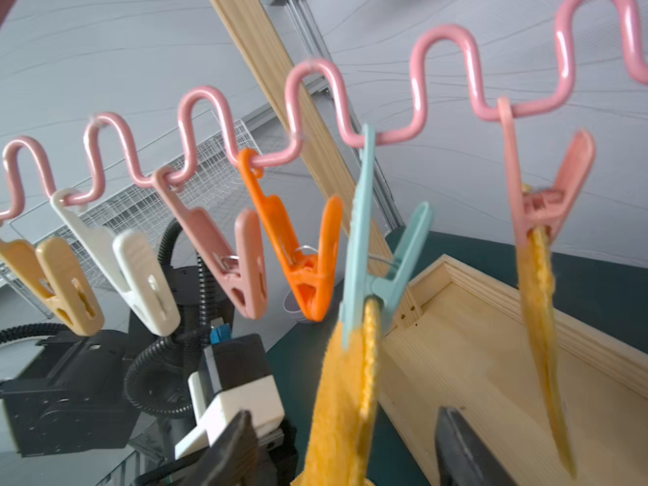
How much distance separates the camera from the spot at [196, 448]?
~20.0 centimeters.
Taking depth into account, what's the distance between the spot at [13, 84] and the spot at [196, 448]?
~60.9 centimeters.
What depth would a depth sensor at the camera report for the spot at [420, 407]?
~44.0 centimeters.
